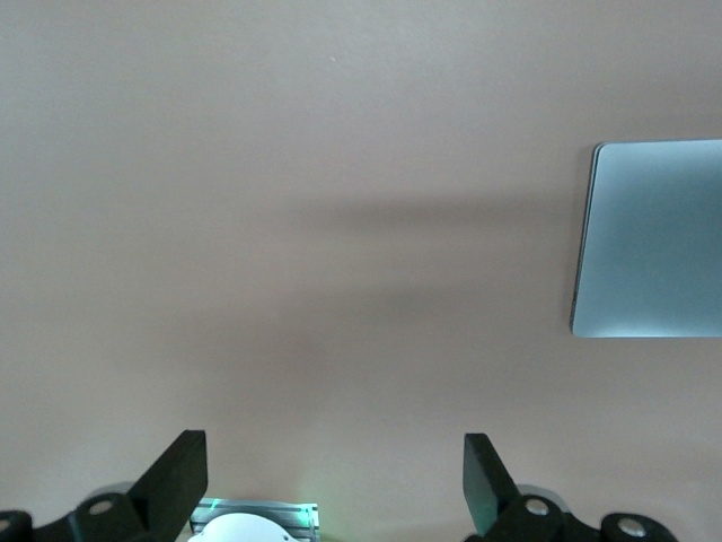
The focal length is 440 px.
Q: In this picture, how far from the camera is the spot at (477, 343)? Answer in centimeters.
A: 50.5
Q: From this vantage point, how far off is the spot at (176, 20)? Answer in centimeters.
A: 40.5
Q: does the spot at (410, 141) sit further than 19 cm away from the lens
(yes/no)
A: Yes.
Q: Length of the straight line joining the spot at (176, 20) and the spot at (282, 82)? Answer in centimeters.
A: 11.1
